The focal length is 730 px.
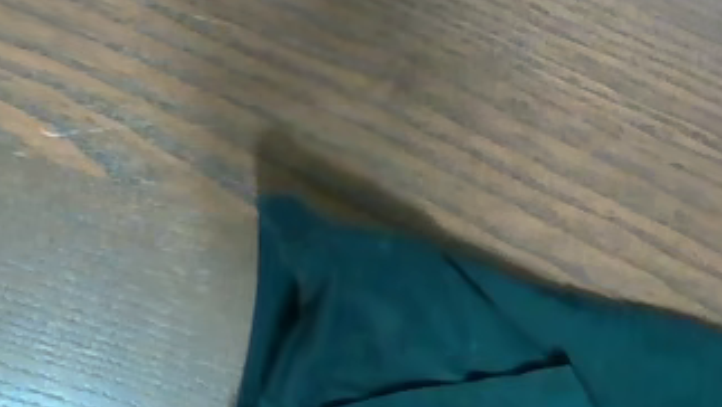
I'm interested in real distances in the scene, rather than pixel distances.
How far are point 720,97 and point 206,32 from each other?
215mm

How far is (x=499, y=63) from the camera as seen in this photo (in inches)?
11.77

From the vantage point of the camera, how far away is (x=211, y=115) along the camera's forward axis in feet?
0.872

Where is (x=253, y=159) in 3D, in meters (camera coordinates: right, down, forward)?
(-0.041, -0.016, 0.269)

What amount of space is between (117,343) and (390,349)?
101mm

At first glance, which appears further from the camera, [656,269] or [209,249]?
[656,269]

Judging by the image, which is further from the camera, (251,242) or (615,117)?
(615,117)

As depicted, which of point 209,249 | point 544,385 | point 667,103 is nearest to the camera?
point 209,249

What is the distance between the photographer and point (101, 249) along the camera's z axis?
0.823ft

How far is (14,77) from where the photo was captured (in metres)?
0.248

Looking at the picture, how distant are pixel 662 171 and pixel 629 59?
4.8cm

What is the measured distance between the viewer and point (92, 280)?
0.817ft

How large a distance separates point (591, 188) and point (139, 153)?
0.585ft

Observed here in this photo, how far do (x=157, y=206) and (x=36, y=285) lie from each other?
0.051 metres

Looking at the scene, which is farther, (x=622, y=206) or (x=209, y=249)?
(x=622, y=206)

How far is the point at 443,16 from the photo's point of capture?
294 mm

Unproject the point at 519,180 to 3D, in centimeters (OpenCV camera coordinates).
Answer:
(6.1, -0.9, 29.7)

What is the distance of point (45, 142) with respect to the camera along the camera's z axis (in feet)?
0.816

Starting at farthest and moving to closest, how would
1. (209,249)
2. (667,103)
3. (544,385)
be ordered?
1. (667,103)
2. (544,385)
3. (209,249)

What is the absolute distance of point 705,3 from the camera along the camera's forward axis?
327mm

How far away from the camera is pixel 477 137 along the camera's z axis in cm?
29.3

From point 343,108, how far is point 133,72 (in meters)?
0.080

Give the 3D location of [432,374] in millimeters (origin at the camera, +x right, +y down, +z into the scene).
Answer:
(26, 65, 279)
